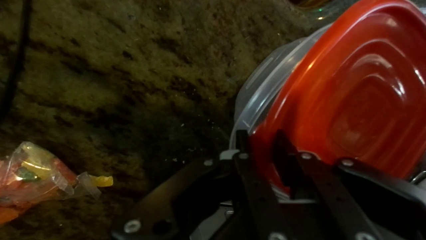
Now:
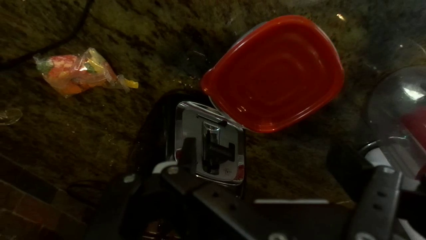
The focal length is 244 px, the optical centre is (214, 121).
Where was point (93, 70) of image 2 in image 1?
[33, 178]
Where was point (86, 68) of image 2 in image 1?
[19, 177]
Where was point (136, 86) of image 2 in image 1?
[110, 182]
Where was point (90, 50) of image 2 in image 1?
[23, 147]
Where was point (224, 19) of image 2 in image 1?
[226, 60]
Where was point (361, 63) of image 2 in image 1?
hidden
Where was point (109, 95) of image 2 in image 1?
[69, 207]
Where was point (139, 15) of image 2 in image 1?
[101, 77]
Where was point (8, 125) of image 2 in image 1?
out of view
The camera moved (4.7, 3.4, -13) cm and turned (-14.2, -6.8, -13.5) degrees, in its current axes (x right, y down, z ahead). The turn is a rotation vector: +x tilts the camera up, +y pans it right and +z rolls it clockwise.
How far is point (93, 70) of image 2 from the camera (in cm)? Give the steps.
Match in image 1: (33, 178)
Lens distortion: small
Without the rotation = (33, 178) rotated by (14.2, 6.8, 13.5) degrees = (74, 78)
Parallax in x = 74 - 93 = -19 px
Pixels from centre = 74 - 214 = -140 px
Depth = (focal length * move right - pixels from centre * move ahead) / parallax = (244 * 4.7 - (-140) * (-13)) / (-19) = (1146.8 - 1820) / (-19) = -673.2 / (-19) = 35.4 cm
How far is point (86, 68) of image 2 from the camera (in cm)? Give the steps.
Match in image 1: (19, 177)
Lens distortion: small
Without the rotation = (19, 177) rotated by (14.2, 6.8, 13.5) degrees = (63, 74)
Parallax in x = 63 - 86 = -23 px
Pixels from centre = 63 - 214 = -151 px
Depth = (focal length * move right - pixels from centre * move ahead) / parallax = (244 * 4.7 - (-151) * (-13)) / (-23) = (1146.8 - 1963) / (-23) = -816.2 / (-23) = 35.5 cm
